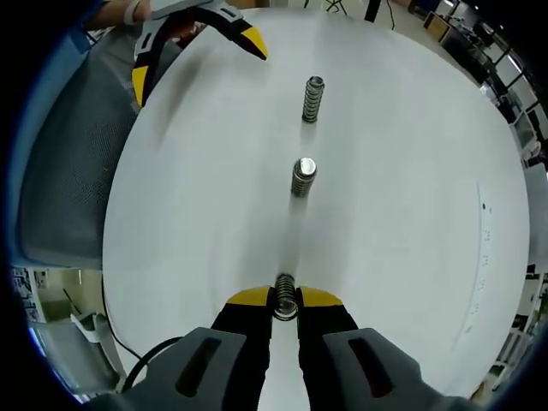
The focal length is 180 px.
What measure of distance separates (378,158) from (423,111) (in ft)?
0.480

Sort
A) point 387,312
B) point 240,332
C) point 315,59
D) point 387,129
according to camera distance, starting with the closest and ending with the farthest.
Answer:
point 240,332, point 387,312, point 387,129, point 315,59

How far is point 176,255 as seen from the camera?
157 mm

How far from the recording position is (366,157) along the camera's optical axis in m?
0.169

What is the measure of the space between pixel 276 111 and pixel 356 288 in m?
0.200

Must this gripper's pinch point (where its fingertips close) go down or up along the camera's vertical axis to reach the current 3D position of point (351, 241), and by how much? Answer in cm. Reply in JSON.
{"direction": "up", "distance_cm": 3.3}

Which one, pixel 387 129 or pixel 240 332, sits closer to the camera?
pixel 240 332

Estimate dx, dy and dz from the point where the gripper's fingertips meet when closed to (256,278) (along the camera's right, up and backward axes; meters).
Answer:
(-0.027, 0.000, -0.028)

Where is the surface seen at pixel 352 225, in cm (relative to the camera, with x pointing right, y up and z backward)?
(6.5, -1.5, -15.9)

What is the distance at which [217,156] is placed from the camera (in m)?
0.172

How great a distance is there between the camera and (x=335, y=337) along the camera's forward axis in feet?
0.179

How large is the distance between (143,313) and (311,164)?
0.811 feet

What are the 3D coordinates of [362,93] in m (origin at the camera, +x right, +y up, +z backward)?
(0.105, 0.150, -0.184)

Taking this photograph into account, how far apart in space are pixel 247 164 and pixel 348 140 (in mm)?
107

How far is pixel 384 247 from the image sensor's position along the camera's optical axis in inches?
6.08

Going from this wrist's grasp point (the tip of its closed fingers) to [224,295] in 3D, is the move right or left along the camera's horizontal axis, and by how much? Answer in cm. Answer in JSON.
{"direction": "left", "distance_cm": 5.7}

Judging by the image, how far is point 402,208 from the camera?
0.524ft

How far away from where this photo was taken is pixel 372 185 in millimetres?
164

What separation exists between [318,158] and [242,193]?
8.0cm

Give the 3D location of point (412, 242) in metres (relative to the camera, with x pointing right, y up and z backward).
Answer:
(0.138, -0.035, -0.154)

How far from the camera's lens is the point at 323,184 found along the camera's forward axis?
0.165 metres

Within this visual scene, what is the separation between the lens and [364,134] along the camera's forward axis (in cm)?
17.3

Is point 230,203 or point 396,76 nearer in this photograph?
point 230,203

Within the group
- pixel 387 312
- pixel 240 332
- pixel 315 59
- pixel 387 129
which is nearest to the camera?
pixel 240 332

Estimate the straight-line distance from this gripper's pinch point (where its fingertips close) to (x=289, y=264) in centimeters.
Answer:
3.2

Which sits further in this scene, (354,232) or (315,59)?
(315,59)

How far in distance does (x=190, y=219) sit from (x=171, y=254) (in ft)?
0.142
